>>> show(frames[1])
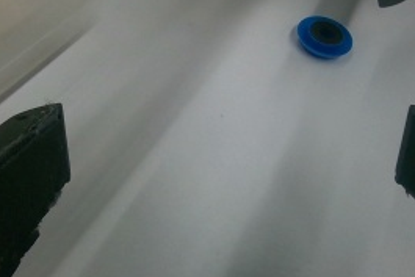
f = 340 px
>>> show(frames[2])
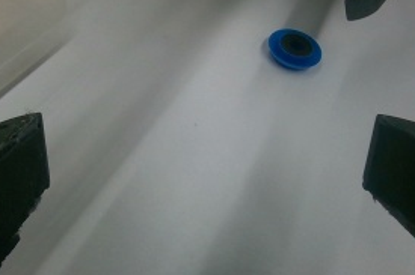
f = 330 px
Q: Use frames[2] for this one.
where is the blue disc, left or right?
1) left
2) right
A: 2
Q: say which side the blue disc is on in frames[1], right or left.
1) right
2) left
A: 1
